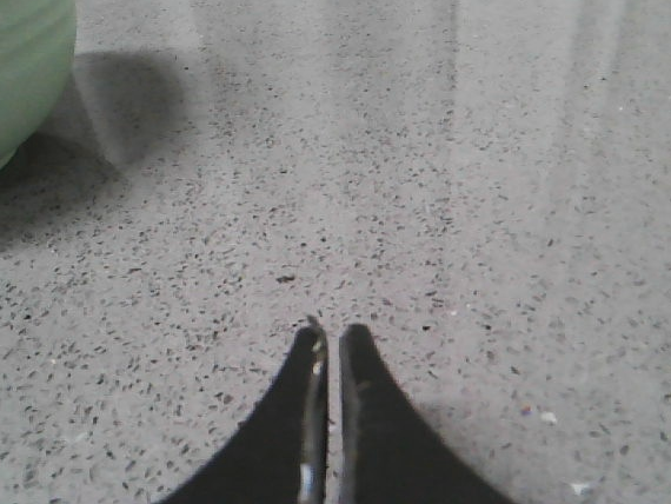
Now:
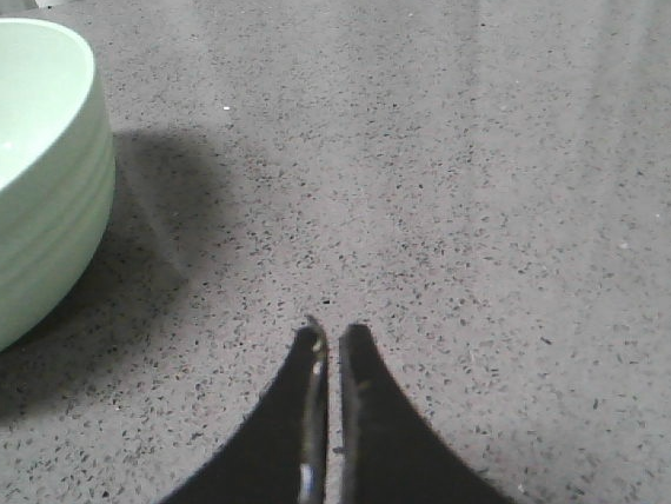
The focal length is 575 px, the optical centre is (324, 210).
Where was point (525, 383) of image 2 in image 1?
[480, 228]
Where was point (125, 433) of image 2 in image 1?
[57, 269]
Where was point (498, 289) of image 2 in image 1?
[458, 161]
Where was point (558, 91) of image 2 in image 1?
[529, 24]
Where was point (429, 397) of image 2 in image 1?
[380, 239]
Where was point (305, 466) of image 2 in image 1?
on the gripper
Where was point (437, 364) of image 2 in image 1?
[391, 216]
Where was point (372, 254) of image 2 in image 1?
[334, 138]
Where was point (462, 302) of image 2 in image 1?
[421, 171]
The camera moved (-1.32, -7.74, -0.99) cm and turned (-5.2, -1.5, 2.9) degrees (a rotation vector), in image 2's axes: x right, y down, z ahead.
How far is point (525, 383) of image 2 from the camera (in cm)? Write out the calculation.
Match in image 1: (480, 228)
Lens distortion: small
Without the rotation = (480, 228) rotated by (5.2, 1.5, -2.9) degrees = (496, 167)
Shift in y = 167 - 383 = -216 px
Pixels from centre = 167 - 210 = -43 px
Depth = (focal length * move down - pixels from centre * move ahead) / shift = (575 * (-7.74) - (-43) * (-0.99)) / (-216) = (-4450.5 - 42.57) / (-216) = -4493.07 / (-216) = 20.8 cm
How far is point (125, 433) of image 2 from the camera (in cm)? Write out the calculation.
Match in image 1: (57, 269)
Lens distortion: small
Without the rotation = (57, 269) rotated by (5.2, 1.5, -2.9) degrees = (79, 229)
Shift in y = 229 - 433 = -204 px
Pixels from centre = 229 - 210 = 19 px
Depth = (focal length * move down - pixels from centre * move ahead) / shift = (575 * (-7.74) - 19 * (-0.99)) / (-204) = (-4450.5 - (-18.81)) / (-204) = -4431.69 / (-204) = 21.7 cm
